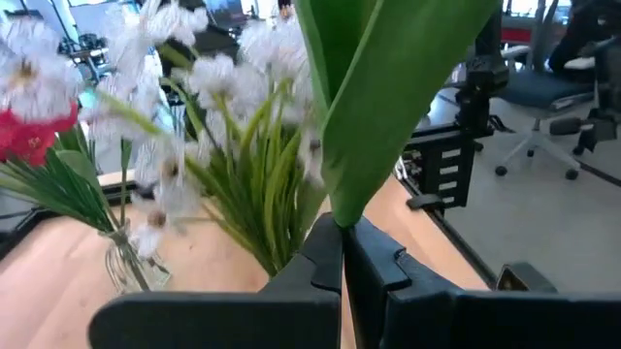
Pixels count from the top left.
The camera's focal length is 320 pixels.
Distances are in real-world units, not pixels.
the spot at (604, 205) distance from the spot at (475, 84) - 174.9 cm
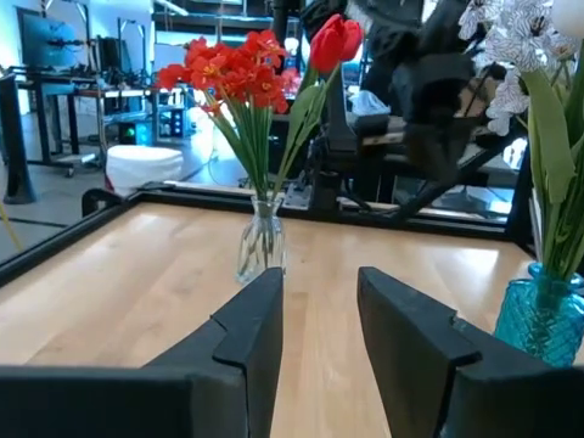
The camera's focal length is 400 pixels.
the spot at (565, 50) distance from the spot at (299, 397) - 30.8 cm
